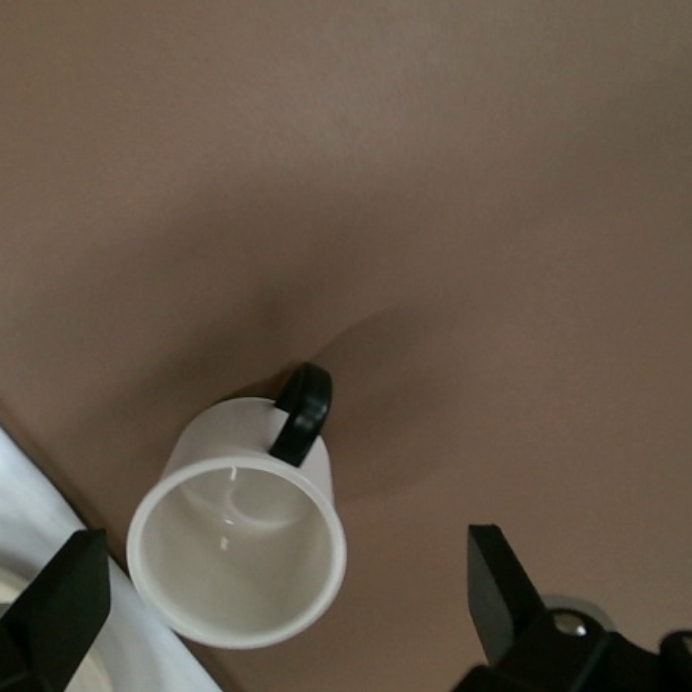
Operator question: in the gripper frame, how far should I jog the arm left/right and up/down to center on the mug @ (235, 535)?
You'd move 4.2 centimeters left and 9.0 centimeters down.
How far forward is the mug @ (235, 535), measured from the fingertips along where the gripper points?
The mug @ (235, 535): 18.4 centimeters.
